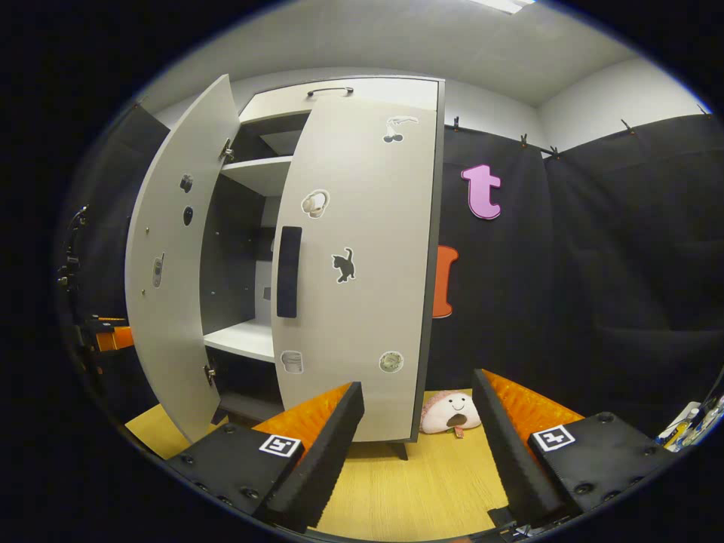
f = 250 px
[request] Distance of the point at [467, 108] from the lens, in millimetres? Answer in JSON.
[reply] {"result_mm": 997}
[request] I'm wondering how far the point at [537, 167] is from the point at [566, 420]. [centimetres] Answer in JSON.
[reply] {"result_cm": 135.3}
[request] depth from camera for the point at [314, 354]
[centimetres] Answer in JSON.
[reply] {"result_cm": 41.0}
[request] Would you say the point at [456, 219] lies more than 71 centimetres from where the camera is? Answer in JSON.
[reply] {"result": true}
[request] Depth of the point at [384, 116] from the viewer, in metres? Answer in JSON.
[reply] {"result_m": 0.429}
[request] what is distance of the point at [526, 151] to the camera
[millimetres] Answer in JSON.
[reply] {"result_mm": 912}
